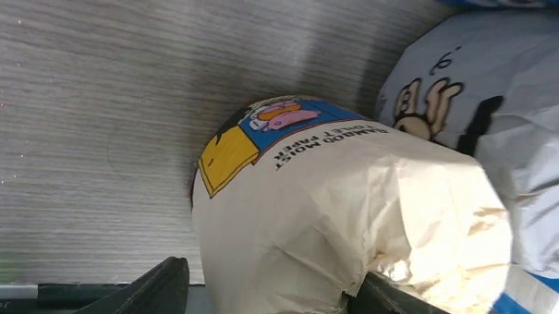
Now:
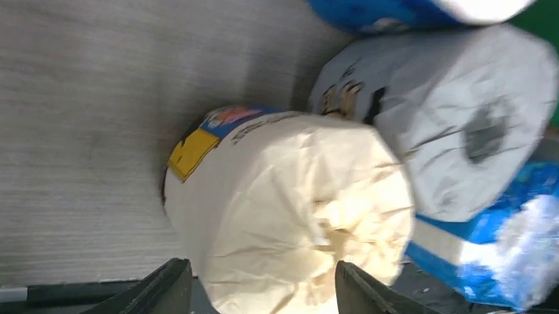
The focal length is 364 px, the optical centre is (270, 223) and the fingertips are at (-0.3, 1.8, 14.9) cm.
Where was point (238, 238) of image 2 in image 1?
[268, 301]
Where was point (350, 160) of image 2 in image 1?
[438, 208]
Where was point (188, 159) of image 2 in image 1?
[220, 168]
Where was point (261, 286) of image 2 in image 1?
out of view
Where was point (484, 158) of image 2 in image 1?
out of view
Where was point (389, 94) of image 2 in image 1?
[505, 109]
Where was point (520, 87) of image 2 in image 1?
out of view
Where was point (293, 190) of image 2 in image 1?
[350, 242]
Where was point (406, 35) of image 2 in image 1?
[538, 15]
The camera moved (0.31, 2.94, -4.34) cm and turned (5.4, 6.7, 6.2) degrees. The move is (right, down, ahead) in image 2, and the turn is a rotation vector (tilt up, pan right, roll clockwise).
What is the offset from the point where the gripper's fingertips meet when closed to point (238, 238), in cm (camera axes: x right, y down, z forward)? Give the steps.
Same point in image 1: (268, 301)
Lens distortion: small
Corrected for the turn = (268, 301) rotated by (-5.4, -6.7, -6.2) degrees = (235, 340)
Disparity in y = 340 - 238 = 102 px
Pixels from centre = 340 - 223 = 117 px
Depth = (focal length · move down - pixels from centre · move ahead) / disparity = (364 · 2.94 - 117 · (-4.34)) / 102 = (1070.16 - (-507.78)) / 102 = 1577.94 / 102 = 15.5 cm
Right of the camera = (x - centre x) · depth / focal length = (238 - 270) · 15.5 / 364 = -1.4 cm
Down from the camera = (y - centre y) · depth / focal length = (238 - 223) · 15.5 / 364 = 0.6 cm
Offset = (right, down, depth) - fingertips = (-1.4, 0.6, 15.5) - (-0.3, 1.8, 14.9) = (-1.1, -1.2, 0.6) cm
Would closing now pinch that exact spot? maybe
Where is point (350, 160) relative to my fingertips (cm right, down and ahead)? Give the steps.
Same point in image 1: (438, 208)
Lens distortion: small
Corrected for the turn = (438, 208) rotated by (-5.4, -6.7, -6.2) degrees = (388, 227)
Disparity in y = 227 - 160 = 67 px
Pixels from centre = 227 - 223 = 4 px
Depth = (focal length · move down - pixels from centre · move ahead) / disparity = (364 · 2.94 - 4 · (-4.34)) / 67 = (1070.16 - (-17.36)) / 67 = 1087.52 / 67 = 16.2 cm
Right of the camera = (x - centre x) · depth / focal length = (350 - 270) · 16.2 / 364 = 3.6 cm
Down from the camera = (y - centre y) · depth / focal length = (160 - 223) · 16.2 / 364 = -2.8 cm
Offset = (right, down, depth) - fingertips = (3.6, -2.8, 16.2) - (-0.3, 1.8, 14.9) = (3.9, -4.6, 1.3) cm
Would closing now pinch that exact spot? no
